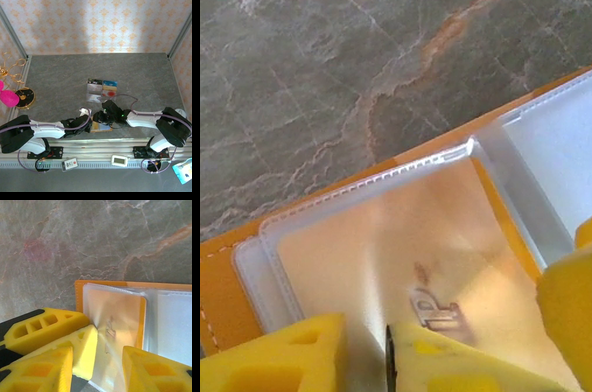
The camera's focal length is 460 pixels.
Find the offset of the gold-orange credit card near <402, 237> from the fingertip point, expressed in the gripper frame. 0.008 meters right, 0.014 meters up and 0.021 meters forward.
